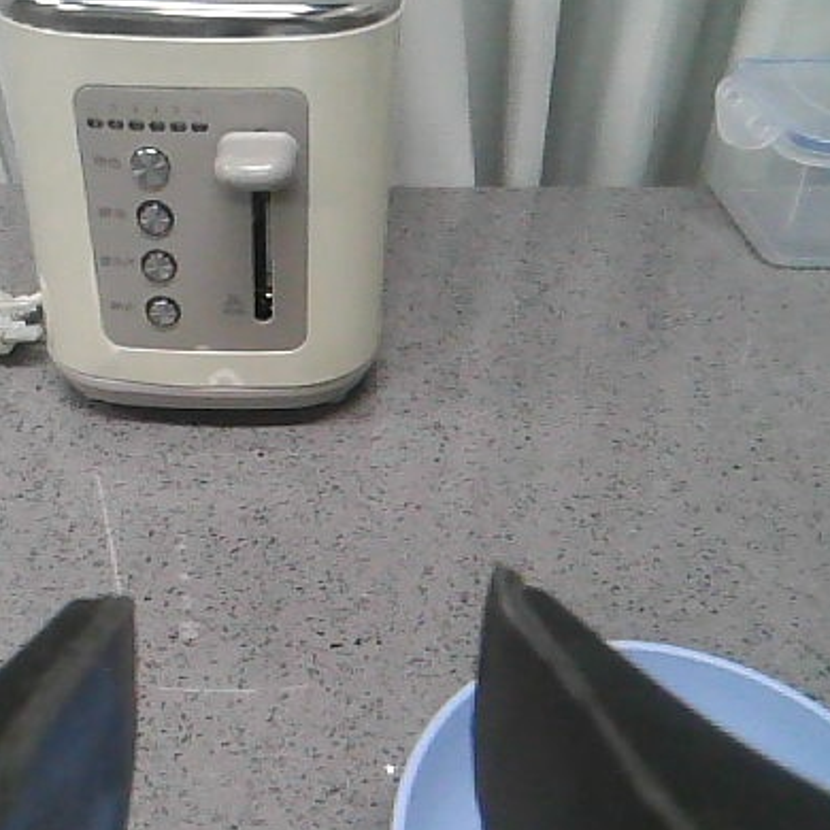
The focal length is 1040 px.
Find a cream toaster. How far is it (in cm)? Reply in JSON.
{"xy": [201, 96], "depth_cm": 36.6}
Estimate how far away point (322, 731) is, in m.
0.340
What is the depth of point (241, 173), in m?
0.362
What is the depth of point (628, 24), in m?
0.625
